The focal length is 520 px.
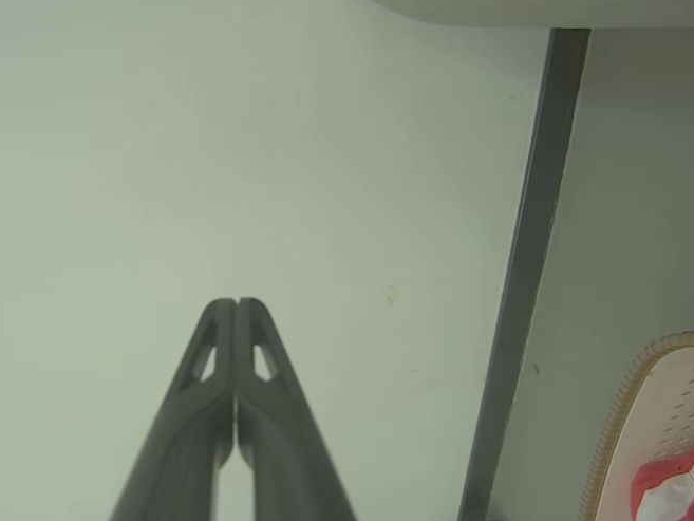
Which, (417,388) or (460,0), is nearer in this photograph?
(460,0)

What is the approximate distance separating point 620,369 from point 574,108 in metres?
0.305

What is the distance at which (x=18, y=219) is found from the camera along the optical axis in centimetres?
49.7

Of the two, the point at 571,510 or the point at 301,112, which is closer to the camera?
the point at 301,112

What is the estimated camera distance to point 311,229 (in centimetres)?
61.7

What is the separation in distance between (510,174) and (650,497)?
380 millimetres

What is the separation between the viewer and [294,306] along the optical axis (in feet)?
2.136

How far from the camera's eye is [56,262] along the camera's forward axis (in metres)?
0.529

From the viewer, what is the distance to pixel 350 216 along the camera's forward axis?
0.626 metres

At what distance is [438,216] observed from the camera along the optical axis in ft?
2.171

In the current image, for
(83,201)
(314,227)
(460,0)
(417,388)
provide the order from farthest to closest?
(417,388)
(314,227)
(83,201)
(460,0)

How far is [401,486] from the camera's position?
2.752 ft

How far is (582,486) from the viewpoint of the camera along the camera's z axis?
696 mm

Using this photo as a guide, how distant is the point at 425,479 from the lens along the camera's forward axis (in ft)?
2.782

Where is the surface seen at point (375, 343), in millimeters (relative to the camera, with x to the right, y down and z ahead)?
(40, 113, 711)

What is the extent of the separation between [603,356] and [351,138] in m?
0.393

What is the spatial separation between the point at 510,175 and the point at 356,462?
0.467m

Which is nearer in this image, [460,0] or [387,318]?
[460,0]

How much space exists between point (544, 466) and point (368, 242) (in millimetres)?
426

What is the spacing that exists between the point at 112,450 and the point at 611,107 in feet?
2.410

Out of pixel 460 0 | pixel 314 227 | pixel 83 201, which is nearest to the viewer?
pixel 460 0

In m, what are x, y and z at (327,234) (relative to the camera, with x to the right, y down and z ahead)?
(-0.022, -0.032, 0.626)

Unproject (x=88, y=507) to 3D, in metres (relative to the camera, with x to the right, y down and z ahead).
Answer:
(-0.369, 0.357, 0.666)
